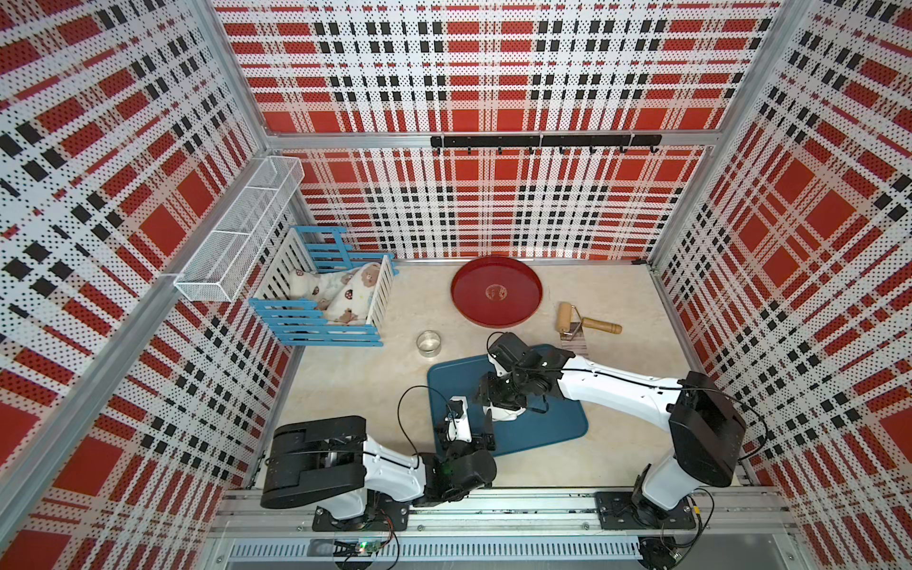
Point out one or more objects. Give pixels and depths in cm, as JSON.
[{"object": "wooden rolling pin", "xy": [569, 320], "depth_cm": 105.1}, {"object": "white wire mesh basket", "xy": [221, 265], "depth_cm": 70.4}, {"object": "aluminium base rail", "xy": [498, 526], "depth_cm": 74.3}, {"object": "green circuit board", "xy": [365, 547], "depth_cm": 70.2}, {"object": "round red tray", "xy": [494, 292], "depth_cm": 114.3}, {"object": "blue white toy crib", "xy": [316, 289], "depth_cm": 108.3}]
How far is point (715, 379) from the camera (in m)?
0.976
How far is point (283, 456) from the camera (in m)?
0.449
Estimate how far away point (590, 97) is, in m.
0.854
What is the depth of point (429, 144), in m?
0.906
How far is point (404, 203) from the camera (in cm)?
111.2
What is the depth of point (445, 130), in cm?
91.1
